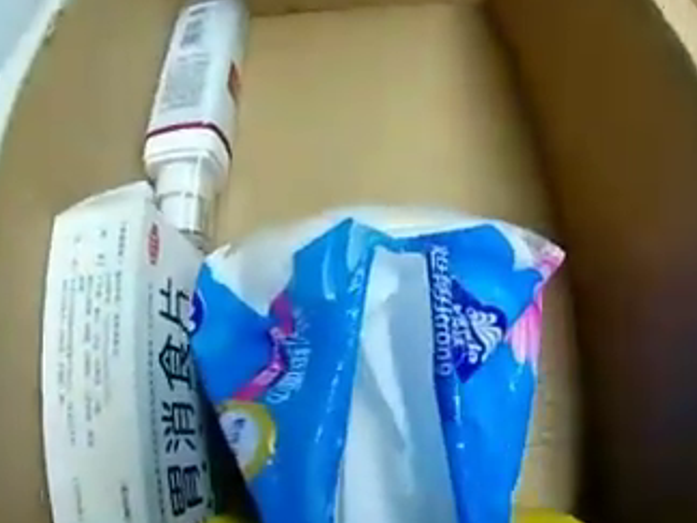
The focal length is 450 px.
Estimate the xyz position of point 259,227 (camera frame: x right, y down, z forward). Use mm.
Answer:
(-31, -12, 155)

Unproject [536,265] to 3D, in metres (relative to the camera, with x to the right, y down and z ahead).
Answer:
(0.040, 0.000, 0.091)

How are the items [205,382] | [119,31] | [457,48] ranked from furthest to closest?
[457,48] → [119,31] → [205,382]

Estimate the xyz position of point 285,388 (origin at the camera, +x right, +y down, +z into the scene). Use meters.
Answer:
(-0.012, 0.023, 0.079)

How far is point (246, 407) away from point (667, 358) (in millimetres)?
99

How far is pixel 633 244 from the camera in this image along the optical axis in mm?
105

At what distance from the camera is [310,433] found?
71mm

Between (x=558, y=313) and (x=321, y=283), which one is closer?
(x=321, y=283)

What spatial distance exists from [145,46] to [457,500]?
0.171 m

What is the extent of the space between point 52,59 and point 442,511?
0.445ft

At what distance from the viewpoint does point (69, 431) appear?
76 mm

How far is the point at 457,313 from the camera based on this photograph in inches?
3.07

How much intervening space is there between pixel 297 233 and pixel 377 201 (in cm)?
5.9

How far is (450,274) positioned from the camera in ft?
0.265

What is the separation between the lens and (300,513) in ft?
0.214

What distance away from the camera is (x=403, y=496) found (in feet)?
0.220

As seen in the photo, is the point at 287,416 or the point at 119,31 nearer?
the point at 287,416

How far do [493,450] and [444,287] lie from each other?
3.0 cm

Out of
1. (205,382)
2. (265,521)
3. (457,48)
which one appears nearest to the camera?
(265,521)

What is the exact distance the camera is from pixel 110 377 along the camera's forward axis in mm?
80

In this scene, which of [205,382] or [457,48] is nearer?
[205,382]

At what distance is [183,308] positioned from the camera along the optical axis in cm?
10.4

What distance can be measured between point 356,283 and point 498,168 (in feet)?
0.340
